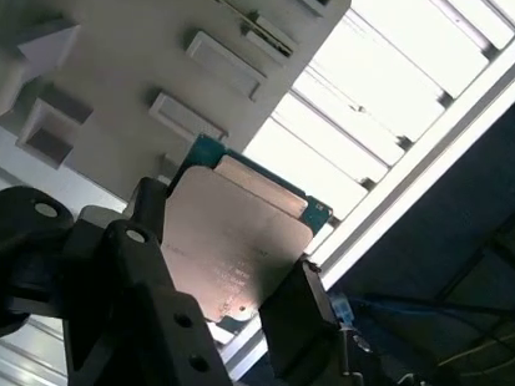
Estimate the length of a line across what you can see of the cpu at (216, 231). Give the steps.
Actual span ≈ 4.2 cm
Opposite edges: (166, 201), (286, 274)
Apparent span = √((286 - 166)² + (274 - 201)²) = 140 px
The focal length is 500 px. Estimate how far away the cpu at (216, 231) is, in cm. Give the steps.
Distance from the camera = focal length · actual span / apparent span = 500 · 4.2 / 140 = 15.0 cm
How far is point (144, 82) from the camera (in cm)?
34.7
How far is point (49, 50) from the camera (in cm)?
28.8
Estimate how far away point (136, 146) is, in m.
0.37
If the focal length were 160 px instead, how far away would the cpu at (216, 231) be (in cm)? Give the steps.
Distance from the camera = focal length · actual span / apparent span = 160 · 4.2 / 140 = 4.8 cm
